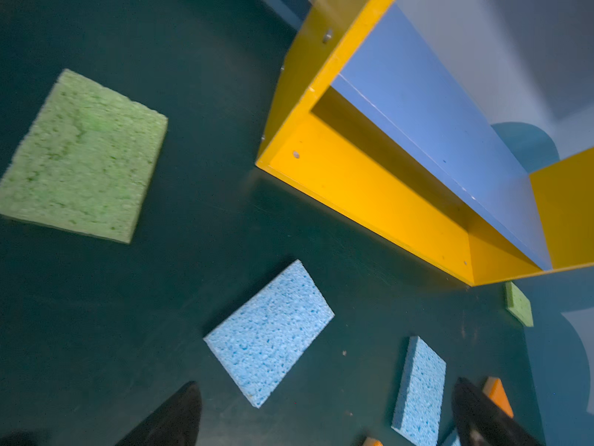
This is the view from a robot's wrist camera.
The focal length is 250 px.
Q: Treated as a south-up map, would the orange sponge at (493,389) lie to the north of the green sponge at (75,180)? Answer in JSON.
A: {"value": "yes"}
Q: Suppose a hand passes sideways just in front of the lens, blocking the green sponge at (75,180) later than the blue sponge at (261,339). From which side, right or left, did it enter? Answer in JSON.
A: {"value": "right"}
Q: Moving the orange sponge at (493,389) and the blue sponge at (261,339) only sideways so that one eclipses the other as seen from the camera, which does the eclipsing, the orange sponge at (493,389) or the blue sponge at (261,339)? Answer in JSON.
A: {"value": "the blue sponge"}
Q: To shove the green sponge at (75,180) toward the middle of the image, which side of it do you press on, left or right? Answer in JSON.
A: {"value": "left"}
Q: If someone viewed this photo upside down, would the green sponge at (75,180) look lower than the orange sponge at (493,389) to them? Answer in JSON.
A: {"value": "yes"}
